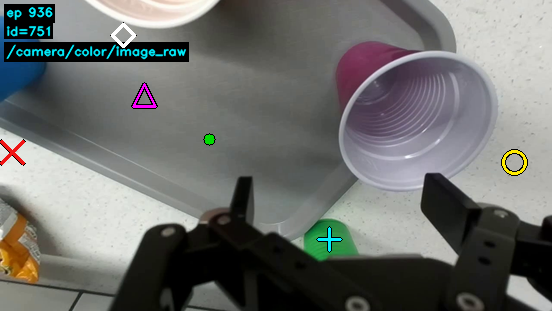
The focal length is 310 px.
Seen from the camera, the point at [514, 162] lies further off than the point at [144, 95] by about 2 in.
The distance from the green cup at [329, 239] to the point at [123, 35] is 11 in.
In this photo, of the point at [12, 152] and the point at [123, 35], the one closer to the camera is the point at [123, 35].
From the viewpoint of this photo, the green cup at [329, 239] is 14 in away.
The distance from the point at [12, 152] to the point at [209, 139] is 8 in.
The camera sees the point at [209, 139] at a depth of 13 in.
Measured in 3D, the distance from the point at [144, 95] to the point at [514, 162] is 16 in.
